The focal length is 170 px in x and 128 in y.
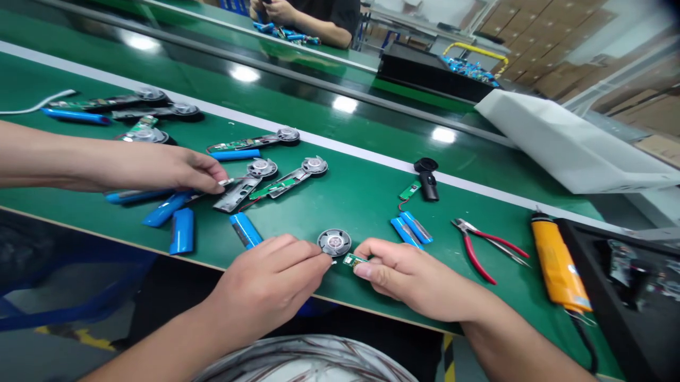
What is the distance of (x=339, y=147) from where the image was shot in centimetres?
35.1

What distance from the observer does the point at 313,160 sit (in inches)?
10.77

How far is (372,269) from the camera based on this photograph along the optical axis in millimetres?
169

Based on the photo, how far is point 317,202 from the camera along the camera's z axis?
26.7cm

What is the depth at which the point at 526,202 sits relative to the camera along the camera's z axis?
36.2cm

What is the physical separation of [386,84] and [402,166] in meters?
0.613

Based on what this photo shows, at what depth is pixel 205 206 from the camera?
0.713 ft

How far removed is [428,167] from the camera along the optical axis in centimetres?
33.8

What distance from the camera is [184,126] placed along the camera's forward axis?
303 mm

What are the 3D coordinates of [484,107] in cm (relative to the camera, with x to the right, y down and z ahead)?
(52.3, -40.0, 62.0)

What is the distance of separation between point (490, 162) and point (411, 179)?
20.17 inches

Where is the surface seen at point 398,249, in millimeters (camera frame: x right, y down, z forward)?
(55, 85, 171)

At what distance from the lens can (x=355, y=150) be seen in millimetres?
354

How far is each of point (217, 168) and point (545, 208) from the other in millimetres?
613

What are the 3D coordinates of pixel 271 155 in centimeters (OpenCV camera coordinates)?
(-13.5, -7.9, 30.5)

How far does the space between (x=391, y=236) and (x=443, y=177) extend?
216 millimetres

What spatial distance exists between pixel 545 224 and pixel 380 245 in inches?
14.08
